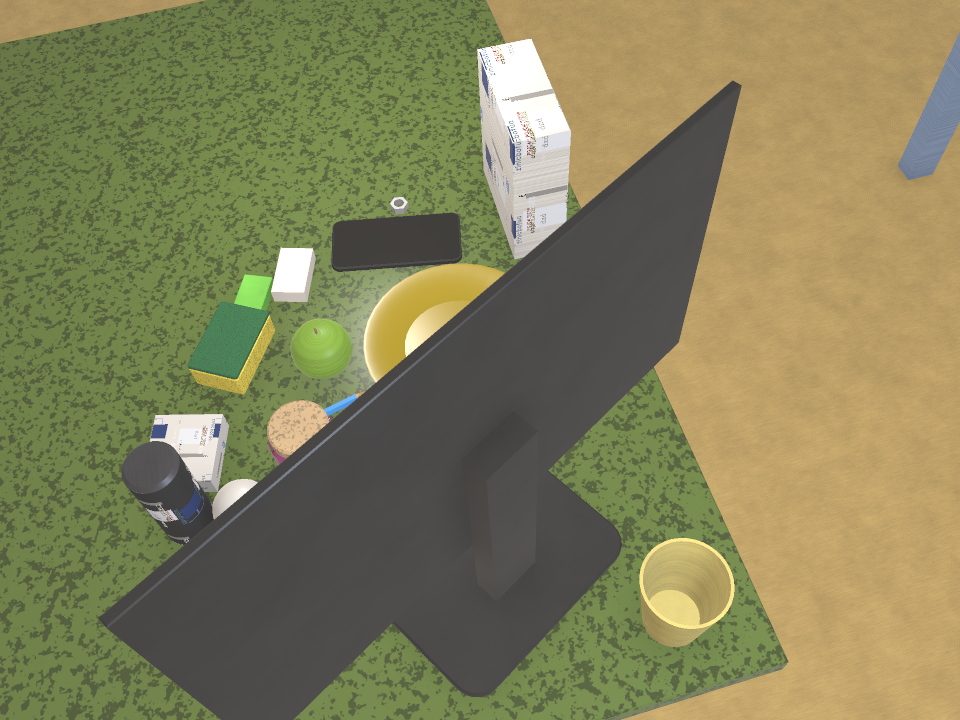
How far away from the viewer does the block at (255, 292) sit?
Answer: 1.109 m.
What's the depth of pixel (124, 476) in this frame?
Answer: 0.857 m.
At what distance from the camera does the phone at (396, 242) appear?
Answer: 1.153 m.
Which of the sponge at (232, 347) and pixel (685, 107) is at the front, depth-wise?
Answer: The sponge at (232, 347).
